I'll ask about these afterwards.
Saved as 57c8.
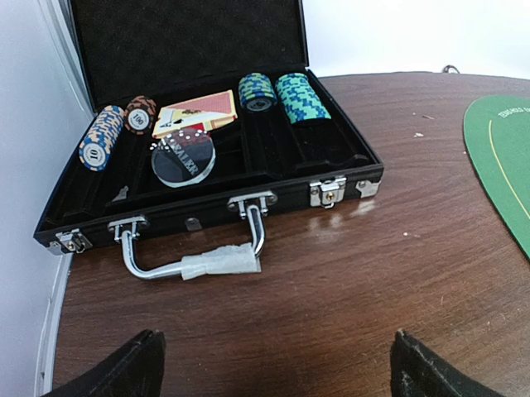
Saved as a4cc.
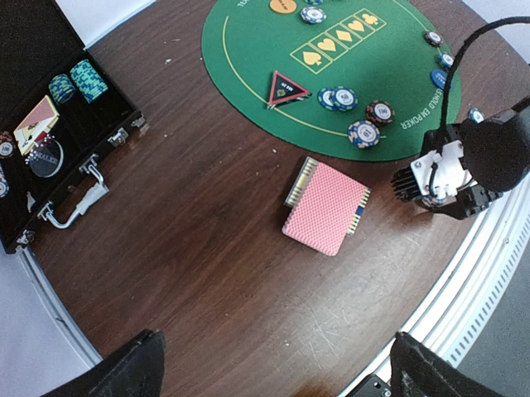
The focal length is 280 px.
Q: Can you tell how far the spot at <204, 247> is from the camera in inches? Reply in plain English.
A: The distance between the lens and the spot at <204, 247> is 13.0 in.
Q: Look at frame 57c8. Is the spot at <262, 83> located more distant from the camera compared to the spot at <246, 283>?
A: Yes.
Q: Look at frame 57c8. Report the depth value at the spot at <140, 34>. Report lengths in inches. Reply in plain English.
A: The picture puts the spot at <140, 34> at a depth of 11.0 in.
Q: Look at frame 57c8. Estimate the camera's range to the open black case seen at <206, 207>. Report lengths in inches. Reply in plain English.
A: The open black case seen at <206, 207> appears at a camera distance of 7.6 in.
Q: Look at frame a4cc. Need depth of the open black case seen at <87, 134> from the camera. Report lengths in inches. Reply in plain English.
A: The distance between the lens and the open black case seen at <87, 134> is 13.3 in.
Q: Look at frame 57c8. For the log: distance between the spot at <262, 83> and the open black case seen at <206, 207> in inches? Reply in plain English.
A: Between the spot at <262, 83> and the open black case seen at <206, 207>, the distance is 6.6 in.
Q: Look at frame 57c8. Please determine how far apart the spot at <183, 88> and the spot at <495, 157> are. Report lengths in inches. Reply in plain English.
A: distance from the spot at <183, 88> to the spot at <495, 157> is roughly 15.0 in
